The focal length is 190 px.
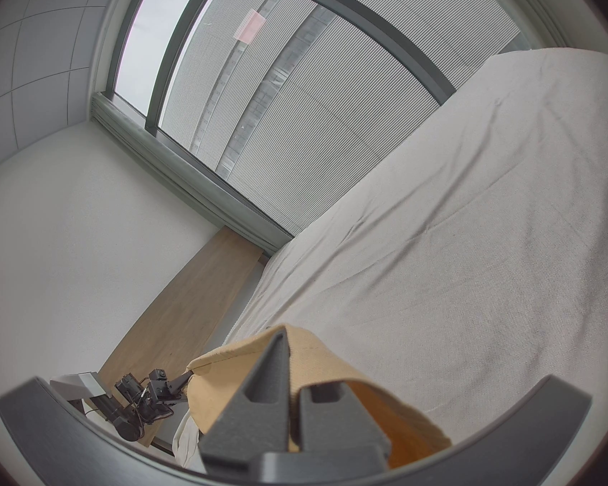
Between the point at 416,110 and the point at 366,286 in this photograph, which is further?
the point at 416,110

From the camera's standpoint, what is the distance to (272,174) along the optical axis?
1242 mm

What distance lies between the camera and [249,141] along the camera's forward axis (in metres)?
1.134

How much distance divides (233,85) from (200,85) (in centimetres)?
28.3

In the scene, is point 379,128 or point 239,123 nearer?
point 379,128

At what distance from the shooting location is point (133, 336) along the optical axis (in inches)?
26.67

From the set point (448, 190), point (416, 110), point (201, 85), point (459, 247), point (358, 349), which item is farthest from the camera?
point (201, 85)

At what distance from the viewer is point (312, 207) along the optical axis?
4.291ft

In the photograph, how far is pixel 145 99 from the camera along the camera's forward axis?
100.9cm

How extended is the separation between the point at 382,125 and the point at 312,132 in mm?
411

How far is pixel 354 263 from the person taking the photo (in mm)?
506

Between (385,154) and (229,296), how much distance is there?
1.311 metres

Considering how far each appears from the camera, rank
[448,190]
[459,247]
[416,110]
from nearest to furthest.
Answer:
[459,247]
[448,190]
[416,110]

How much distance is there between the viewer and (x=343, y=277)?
505 millimetres

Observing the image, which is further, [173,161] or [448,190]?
[173,161]

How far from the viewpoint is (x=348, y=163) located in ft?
3.526

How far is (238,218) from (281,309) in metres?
0.870

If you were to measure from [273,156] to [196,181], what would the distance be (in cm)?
59.7

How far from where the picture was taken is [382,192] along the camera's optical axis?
2.099ft

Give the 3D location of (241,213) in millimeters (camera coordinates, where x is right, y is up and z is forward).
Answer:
(-453, 211, 1296)

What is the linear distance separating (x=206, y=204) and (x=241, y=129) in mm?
624

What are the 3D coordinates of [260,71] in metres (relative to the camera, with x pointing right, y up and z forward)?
(-0.245, 1.031, 0.841)

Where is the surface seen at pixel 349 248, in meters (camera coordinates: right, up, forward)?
(0.143, -0.018, 0.582)
